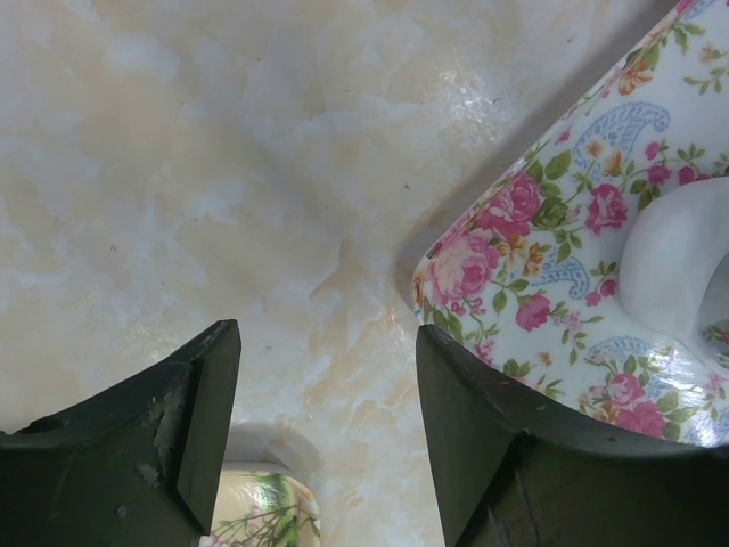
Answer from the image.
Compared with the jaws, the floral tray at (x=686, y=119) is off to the right.
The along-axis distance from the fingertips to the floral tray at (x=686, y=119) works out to nine centimetres.
